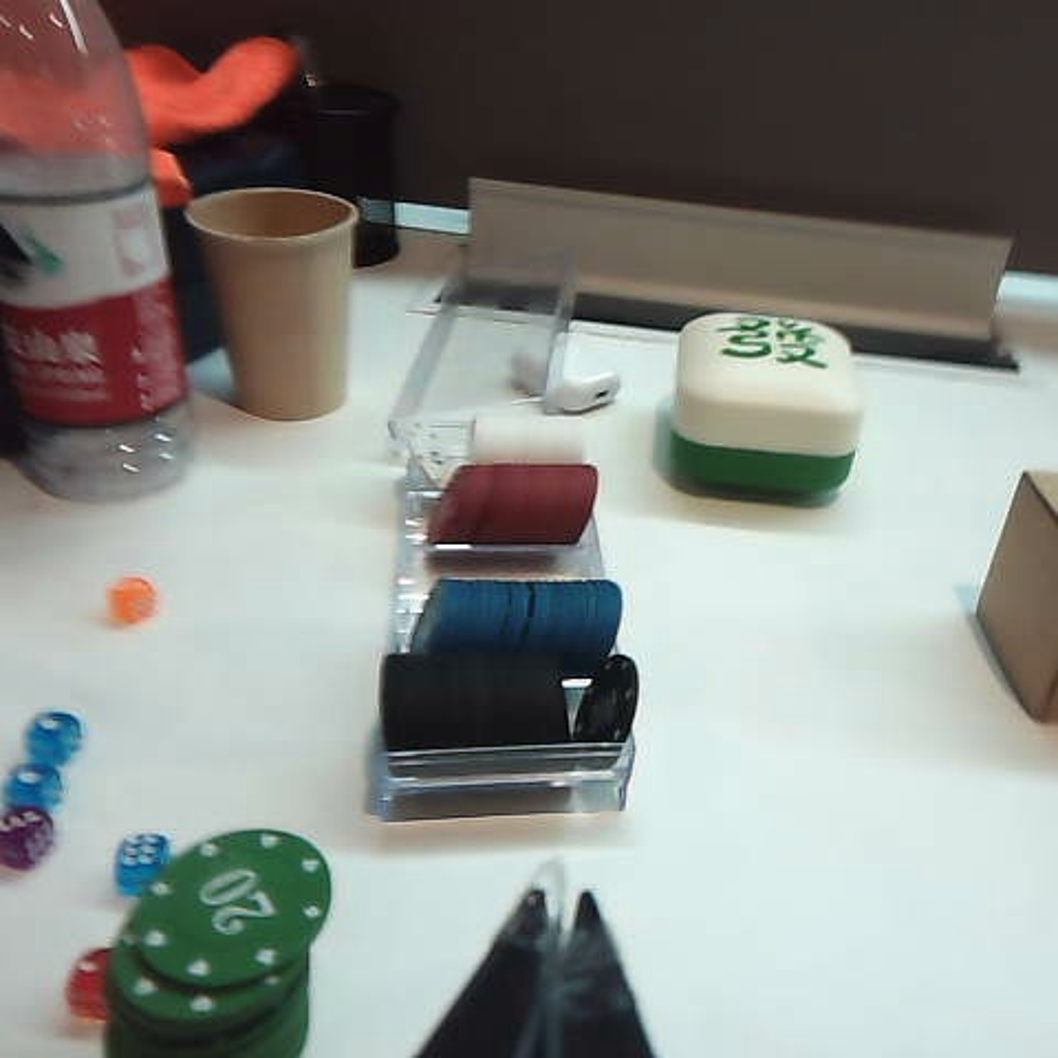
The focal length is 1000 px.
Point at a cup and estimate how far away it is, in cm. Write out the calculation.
Location: (281, 298)
Edge pixels: (272, 188), (272, 419)
Span in the image = 419 - 188 = 231 px
Physical span ≈ 10.9 cm
Distance = focal length · physical span / span in the image = 1000 · 10.9 / 231 = 47.2 cm
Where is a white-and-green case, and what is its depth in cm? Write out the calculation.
Location: (763, 404)
Edge pixels: (673, 397), (860, 416)
Span in the image = √((860 - 673)² + (416 - 397)²) = 188 px
Physical span ≈ 8.2 cm
Distance = focal length · physical span / span in the image = 1000 · 8.2 / 188 = 43.6 cm
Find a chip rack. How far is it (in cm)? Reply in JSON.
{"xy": [505, 660], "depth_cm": 29.7}
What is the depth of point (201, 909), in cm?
20.0
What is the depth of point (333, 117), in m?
0.62
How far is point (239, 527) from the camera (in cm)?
40.4
